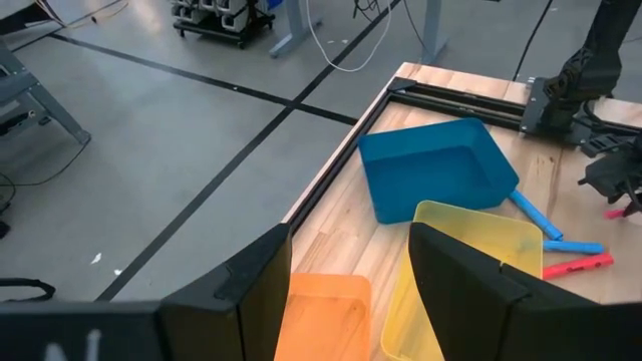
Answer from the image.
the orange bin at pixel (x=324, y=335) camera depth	492 mm
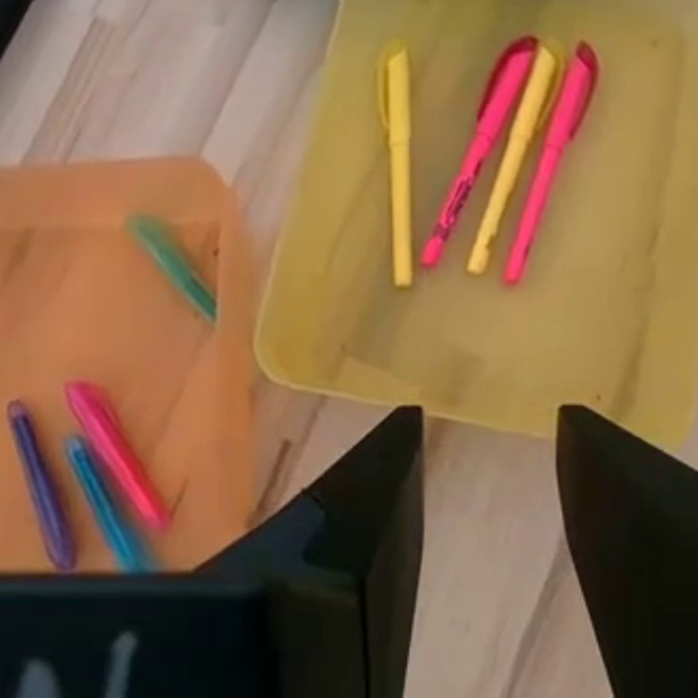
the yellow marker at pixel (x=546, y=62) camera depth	367 mm
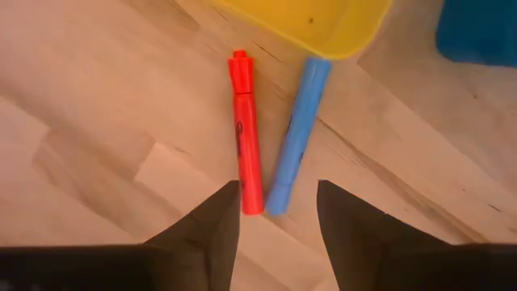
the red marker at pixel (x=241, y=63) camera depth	179 mm
